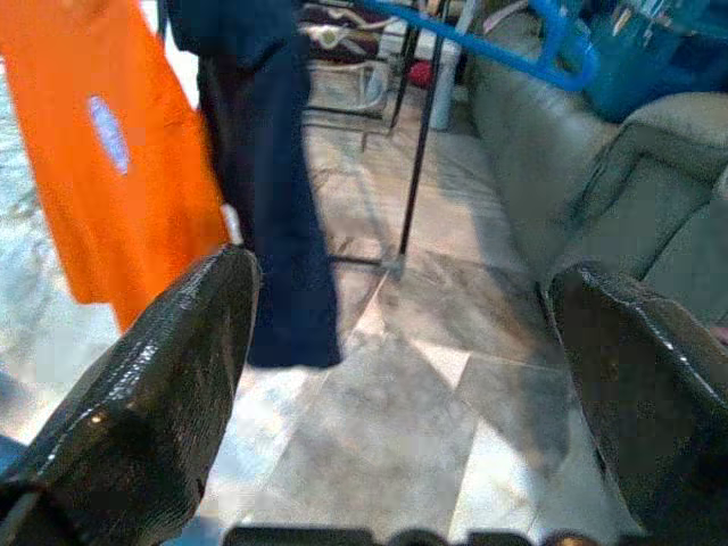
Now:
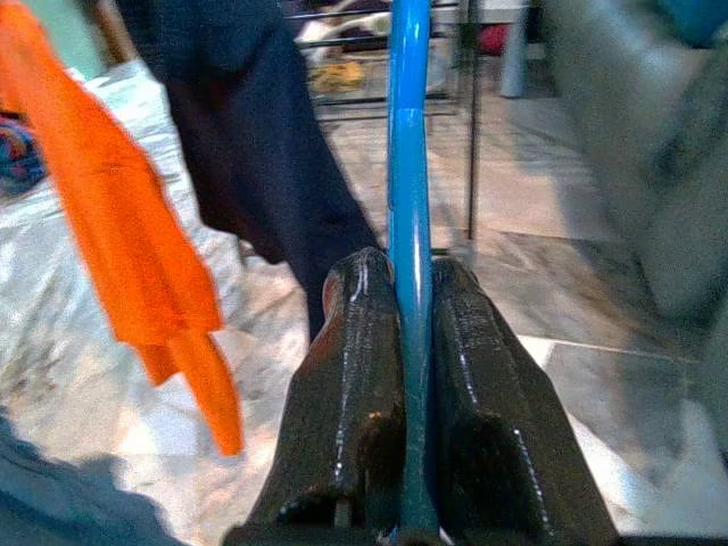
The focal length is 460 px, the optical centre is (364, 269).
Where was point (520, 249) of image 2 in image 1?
[441, 268]
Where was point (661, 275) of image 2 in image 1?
hidden
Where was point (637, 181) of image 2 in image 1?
[548, 221]
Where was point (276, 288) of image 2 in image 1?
hidden
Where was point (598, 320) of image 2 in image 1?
[506, 337]
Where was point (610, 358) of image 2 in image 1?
[514, 370]
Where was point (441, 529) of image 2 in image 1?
on the gripper
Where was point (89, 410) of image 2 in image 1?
out of view
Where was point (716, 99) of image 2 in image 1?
[620, 164]
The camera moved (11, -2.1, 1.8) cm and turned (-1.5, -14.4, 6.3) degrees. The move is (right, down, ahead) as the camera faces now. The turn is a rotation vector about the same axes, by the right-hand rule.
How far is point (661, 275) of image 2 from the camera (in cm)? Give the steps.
Match in image 1: hidden, so can't triangulate
Depth ≈ 78.6 cm
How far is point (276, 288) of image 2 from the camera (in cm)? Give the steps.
Match in image 1: hidden, so can't triangulate
Depth ≈ 100.9 cm
